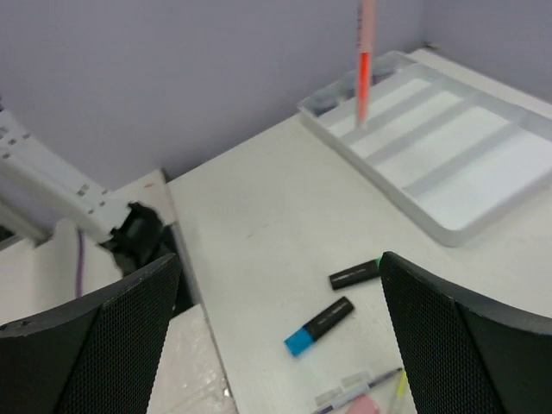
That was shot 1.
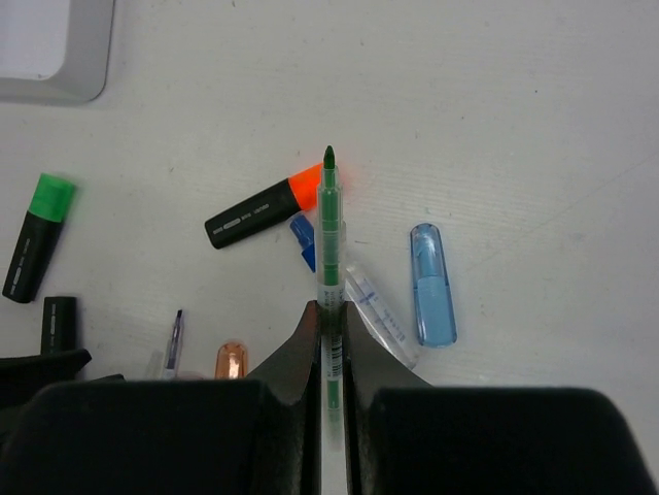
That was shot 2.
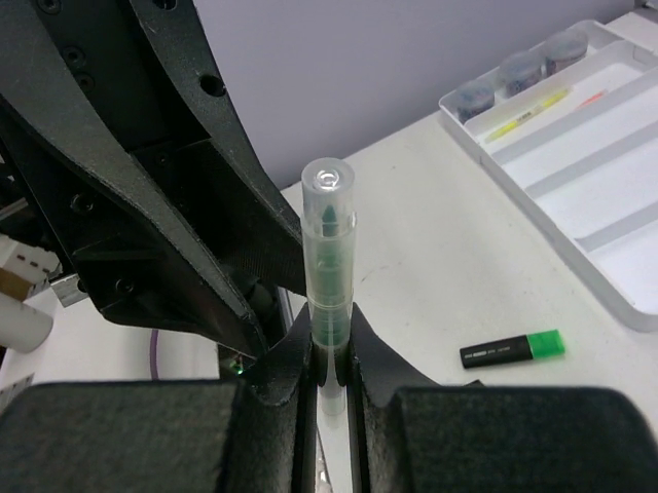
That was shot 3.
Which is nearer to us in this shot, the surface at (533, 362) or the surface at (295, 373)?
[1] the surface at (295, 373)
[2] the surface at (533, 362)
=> 1
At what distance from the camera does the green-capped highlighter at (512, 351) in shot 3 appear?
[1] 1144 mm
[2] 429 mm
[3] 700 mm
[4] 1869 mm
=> 2
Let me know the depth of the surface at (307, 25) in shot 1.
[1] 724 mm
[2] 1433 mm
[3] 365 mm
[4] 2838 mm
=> 1
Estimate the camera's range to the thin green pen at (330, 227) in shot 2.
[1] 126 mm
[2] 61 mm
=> 1
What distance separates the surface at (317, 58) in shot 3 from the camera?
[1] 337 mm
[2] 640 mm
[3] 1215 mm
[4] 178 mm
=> 2
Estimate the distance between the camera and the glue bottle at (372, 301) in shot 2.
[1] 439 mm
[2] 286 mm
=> 2
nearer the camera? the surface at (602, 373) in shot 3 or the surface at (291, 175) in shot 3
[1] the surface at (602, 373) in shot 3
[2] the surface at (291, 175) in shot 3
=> 1
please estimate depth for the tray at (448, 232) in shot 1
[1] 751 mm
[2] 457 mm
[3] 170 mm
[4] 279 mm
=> 2
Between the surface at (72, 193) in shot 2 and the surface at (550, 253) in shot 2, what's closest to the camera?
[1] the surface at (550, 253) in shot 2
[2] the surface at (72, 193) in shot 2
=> 1
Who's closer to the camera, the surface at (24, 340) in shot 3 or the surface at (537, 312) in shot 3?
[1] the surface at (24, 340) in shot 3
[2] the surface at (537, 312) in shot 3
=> 2
